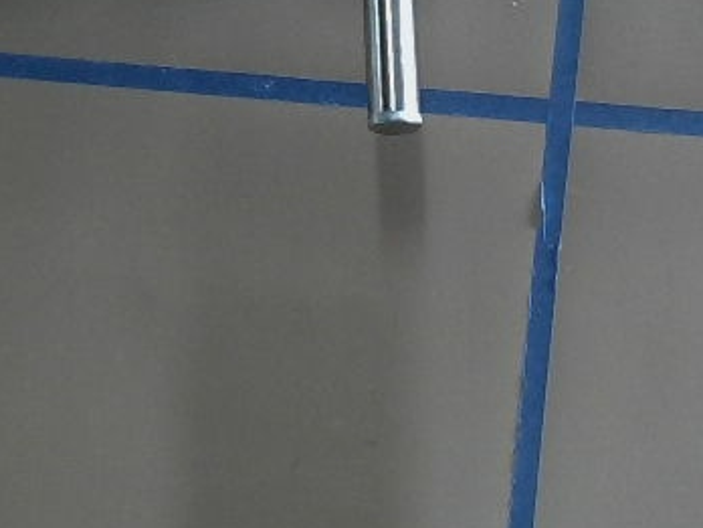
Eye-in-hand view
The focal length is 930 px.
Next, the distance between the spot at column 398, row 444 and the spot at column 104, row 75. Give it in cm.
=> 19.0 centimetres
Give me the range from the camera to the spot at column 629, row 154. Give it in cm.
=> About 35.7 centimetres.
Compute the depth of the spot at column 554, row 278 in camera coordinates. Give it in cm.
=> 36.2 centimetres.
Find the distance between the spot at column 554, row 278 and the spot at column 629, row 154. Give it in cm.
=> They're about 5.7 centimetres apart.
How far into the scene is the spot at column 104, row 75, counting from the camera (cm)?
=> 39.2 centimetres or so.
